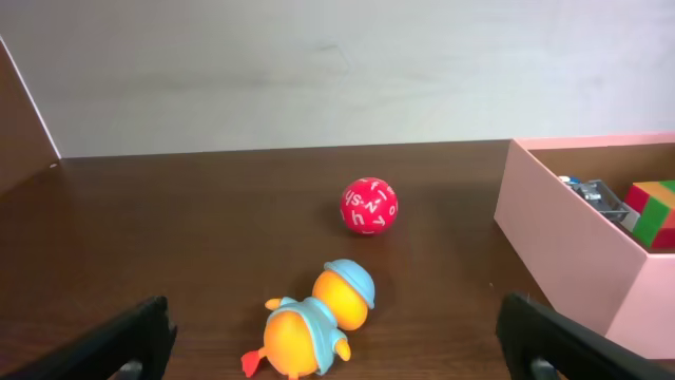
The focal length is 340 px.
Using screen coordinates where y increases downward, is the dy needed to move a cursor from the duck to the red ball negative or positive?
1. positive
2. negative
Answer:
2
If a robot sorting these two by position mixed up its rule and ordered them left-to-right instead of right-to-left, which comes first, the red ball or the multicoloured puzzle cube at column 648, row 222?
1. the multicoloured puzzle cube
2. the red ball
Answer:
2
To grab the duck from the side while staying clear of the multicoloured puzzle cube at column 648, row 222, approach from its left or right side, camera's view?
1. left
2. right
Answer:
1
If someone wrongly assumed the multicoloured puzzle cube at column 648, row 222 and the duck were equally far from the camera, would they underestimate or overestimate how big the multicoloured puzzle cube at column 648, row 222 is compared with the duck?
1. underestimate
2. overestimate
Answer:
1
